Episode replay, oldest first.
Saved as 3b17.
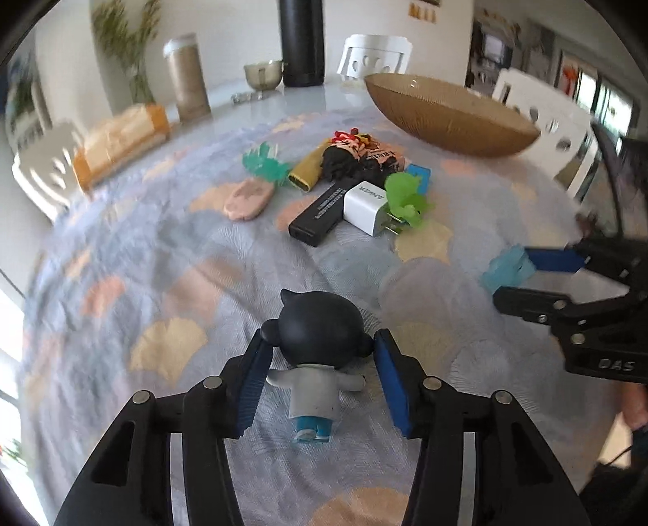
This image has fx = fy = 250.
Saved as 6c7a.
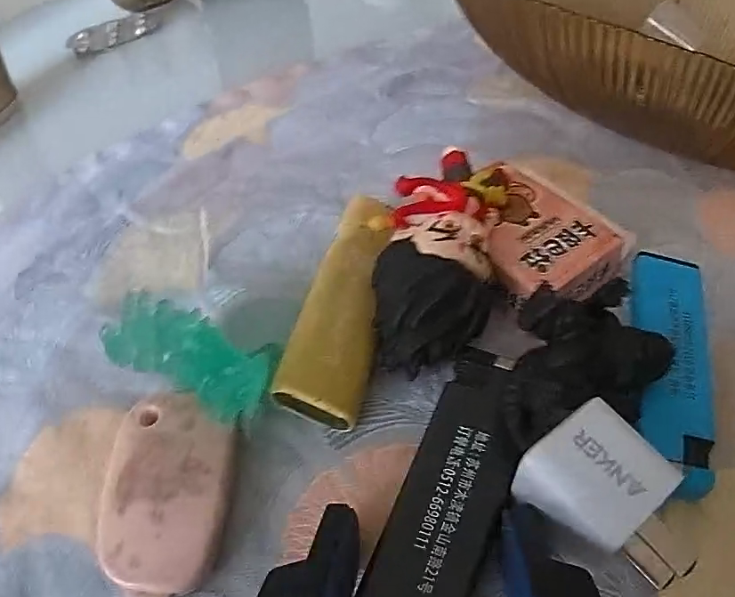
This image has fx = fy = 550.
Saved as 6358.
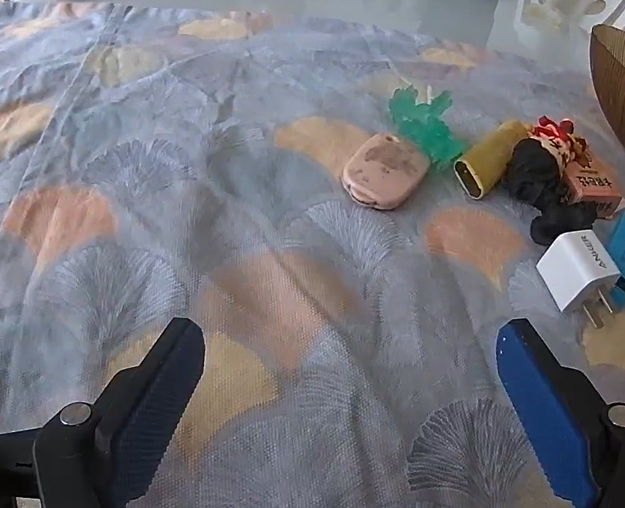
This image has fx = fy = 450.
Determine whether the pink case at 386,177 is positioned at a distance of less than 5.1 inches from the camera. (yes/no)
No

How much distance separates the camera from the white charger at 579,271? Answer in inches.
6.6

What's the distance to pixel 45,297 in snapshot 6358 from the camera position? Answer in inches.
5.6

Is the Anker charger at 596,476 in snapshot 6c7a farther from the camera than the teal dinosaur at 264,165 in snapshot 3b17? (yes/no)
No

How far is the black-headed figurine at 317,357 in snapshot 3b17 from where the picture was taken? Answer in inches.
4.0

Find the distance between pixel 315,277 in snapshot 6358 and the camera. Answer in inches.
6.8

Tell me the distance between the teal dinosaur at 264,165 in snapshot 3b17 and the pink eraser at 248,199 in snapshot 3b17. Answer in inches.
1.5

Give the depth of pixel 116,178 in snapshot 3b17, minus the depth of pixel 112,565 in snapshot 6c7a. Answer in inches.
6.6

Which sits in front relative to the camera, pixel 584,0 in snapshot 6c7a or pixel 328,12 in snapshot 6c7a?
pixel 584,0 in snapshot 6c7a

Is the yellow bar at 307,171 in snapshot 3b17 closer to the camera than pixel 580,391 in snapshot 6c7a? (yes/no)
No

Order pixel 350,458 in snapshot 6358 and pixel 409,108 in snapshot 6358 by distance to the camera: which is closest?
pixel 350,458 in snapshot 6358

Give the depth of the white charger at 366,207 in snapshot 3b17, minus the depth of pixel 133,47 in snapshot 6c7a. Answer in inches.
-8.5

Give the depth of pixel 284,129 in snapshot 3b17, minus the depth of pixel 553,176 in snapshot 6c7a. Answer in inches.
4.1

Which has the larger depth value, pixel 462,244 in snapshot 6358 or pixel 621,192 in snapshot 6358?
pixel 621,192 in snapshot 6358

